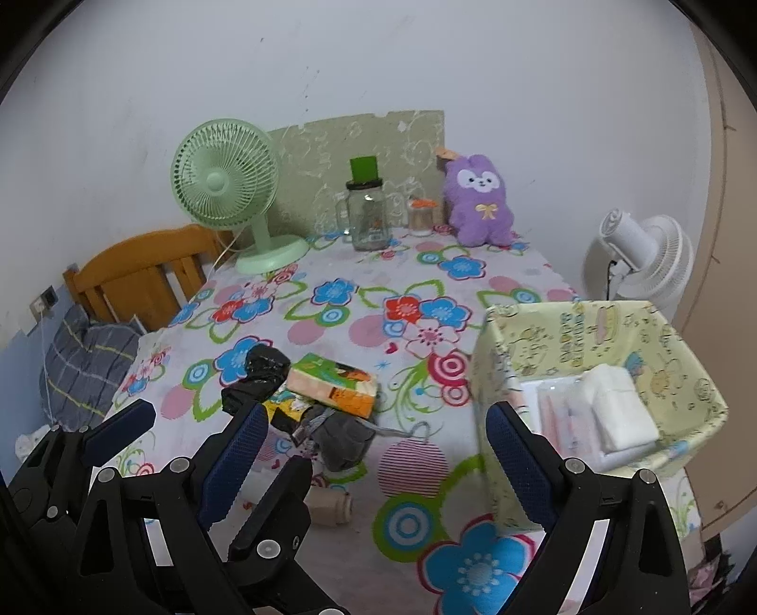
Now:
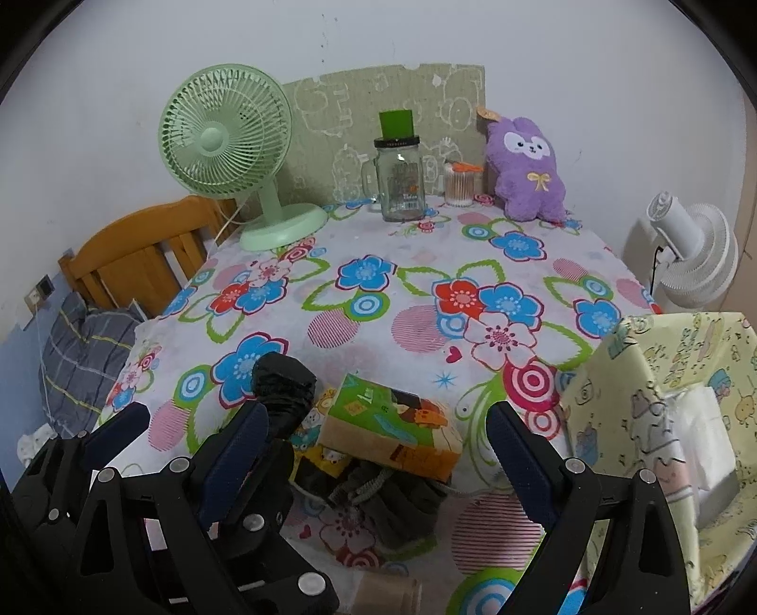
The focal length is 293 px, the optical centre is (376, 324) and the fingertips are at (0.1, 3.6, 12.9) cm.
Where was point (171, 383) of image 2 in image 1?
[180, 373]
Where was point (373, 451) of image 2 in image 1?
[318, 392]
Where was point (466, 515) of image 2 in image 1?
[389, 453]
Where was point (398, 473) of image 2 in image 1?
[336, 411]
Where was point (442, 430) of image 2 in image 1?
[364, 382]
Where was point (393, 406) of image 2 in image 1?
[335, 369]
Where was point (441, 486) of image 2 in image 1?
[365, 422]
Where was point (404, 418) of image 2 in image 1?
[340, 375]
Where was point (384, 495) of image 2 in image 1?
[328, 428]
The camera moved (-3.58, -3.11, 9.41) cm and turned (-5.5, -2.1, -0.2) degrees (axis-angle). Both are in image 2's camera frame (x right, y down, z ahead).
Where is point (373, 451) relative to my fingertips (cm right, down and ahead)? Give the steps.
In image 1: (318, 392)
Lens distortion: small
Without the rotation = (318, 392) rotated by (5.5, 2.1, 0.2) degrees = (330, 362)
Disparity in y = 362 - 451 = -89 px
Pixels from centre = 362 - 324 = 38 px
Depth = (focal length * move down - pixels from centre * move ahead) / disparity = (293 * (-3.11) - 38 * 9.41) / (-89) = (-911.23 - 357.58) / (-89) = -1268.81 / (-89) = 14.3 cm
Right of the camera ~ -0.2 cm
Down from the camera ~ 6.6 cm
From the fingertips = (right, down, depth) - fingertips = (-0.2, 6.6, 14.3) - (0.1, 3.6, 12.9) = (-0.3, 3.0, 1.4) cm
Between the fingers? no
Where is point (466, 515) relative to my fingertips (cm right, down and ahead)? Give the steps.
In image 1: (389, 453)
Lens distortion: too large to triangulate
Depth ~ 14.7 cm
Right of the camera ~ 5.6 cm
Down from the camera ~ 11.9 cm
From the fingertips = (right, down, depth) - fingertips = (5.6, 11.9, 14.7) - (0.1, 3.6, 12.9) = (5.5, 8.3, 1.8) cm
Between the fingers? no
